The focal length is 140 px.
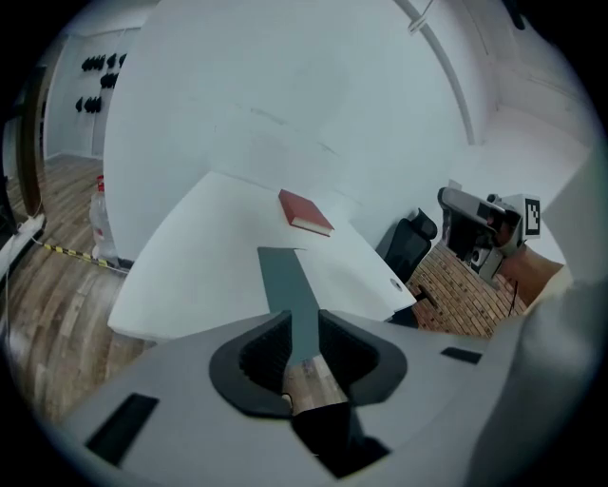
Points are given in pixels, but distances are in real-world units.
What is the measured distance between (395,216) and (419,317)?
1209mm

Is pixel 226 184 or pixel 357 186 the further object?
pixel 357 186

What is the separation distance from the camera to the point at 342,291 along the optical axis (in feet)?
1.017

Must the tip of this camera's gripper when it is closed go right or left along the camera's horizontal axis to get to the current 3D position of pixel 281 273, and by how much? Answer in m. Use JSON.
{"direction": "left", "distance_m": 0.050}

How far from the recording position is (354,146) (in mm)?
599

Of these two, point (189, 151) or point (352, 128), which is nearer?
point (189, 151)

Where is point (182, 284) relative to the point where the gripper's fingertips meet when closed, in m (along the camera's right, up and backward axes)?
(-0.170, -0.003, -0.045)

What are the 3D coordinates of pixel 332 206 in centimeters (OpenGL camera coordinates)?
(16.4, 20.4, -78.8)

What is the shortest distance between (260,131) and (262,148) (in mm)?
68

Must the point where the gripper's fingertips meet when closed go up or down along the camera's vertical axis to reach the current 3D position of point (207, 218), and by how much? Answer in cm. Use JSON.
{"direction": "up", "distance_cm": 10.7}

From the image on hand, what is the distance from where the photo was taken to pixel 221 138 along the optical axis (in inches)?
16.90

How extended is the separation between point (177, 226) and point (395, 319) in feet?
4.030

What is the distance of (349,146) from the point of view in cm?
59.3

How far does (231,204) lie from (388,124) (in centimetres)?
83.0

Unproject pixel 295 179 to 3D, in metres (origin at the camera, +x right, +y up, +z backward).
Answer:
(-0.037, 0.295, -0.630)

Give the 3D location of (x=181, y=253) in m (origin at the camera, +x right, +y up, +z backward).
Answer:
(-0.192, -0.017, -0.186)

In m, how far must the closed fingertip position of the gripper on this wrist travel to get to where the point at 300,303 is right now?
0.132

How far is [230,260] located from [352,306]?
26.0cm

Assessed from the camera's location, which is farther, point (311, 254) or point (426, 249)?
point (426, 249)

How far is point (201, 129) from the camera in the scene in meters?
0.382

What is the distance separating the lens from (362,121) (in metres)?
0.523

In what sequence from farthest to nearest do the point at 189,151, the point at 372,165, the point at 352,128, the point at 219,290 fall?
the point at 372,165 > the point at 352,128 > the point at 189,151 > the point at 219,290

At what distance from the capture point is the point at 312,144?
0.546 m

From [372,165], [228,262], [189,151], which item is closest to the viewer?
[228,262]

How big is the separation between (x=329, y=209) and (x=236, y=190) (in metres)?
0.508

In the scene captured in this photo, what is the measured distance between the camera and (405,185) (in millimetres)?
835

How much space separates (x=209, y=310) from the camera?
15.2 centimetres
